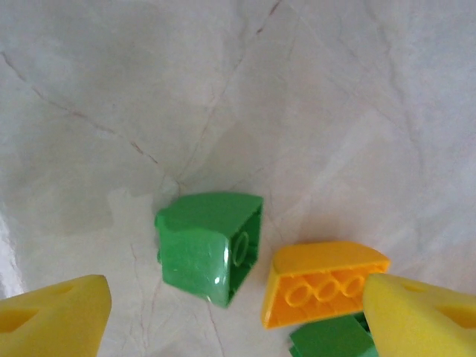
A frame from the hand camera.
From the tips of the fingers, how far is it to the yellow lego at pixel (x=316, y=279)? Give it in inches. Roughly is fine.
=> 2 inches
How far away does the green lego at pixel (x=209, y=230) sit from the point where this was shot? Give it in inches. Roughly is fine.
=> 4 inches
